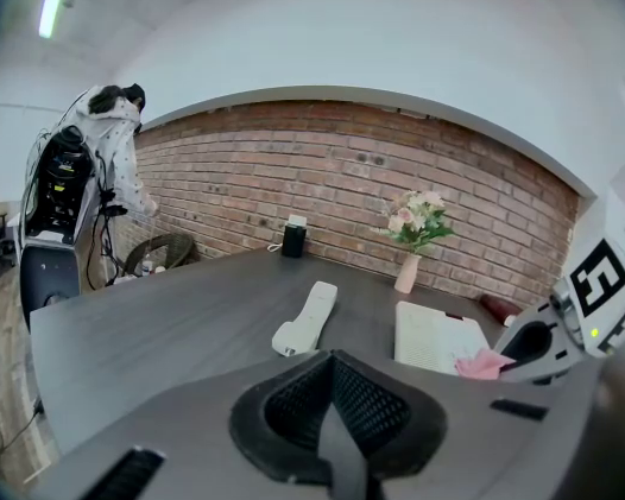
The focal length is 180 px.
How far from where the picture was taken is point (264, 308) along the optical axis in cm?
31.6

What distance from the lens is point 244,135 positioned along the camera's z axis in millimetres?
823

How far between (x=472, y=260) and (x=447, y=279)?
0.433ft

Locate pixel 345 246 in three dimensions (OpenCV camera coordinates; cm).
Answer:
(13.5, -1.5, 73.1)

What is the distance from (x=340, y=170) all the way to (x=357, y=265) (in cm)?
39.9

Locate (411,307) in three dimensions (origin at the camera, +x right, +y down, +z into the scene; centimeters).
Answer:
(16.6, 9.6, 26.6)

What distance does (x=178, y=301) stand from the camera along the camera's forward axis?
269 mm

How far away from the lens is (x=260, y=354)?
0.21m

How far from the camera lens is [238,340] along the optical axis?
0.22 m

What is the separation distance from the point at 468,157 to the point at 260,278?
2.842ft

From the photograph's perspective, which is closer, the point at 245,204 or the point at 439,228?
the point at 439,228

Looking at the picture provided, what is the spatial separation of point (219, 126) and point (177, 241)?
0.72m

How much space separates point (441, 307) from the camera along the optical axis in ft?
1.52

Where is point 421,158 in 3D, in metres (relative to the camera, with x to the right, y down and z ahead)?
(0.415, -0.364, 0.588)

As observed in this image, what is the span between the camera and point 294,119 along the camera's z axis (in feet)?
2.39

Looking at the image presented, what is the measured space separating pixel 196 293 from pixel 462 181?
0.91 m

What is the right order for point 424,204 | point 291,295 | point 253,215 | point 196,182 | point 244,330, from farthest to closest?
point 196,182
point 253,215
point 424,204
point 291,295
point 244,330

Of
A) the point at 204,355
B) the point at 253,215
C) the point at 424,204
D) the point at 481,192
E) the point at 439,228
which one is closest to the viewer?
the point at 204,355

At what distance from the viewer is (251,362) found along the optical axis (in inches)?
7.48

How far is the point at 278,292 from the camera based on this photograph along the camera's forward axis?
385 millimetres

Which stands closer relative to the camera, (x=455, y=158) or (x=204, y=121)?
(x=455, y=158)

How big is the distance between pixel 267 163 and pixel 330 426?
915mm

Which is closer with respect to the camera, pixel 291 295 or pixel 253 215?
pixel 291 295
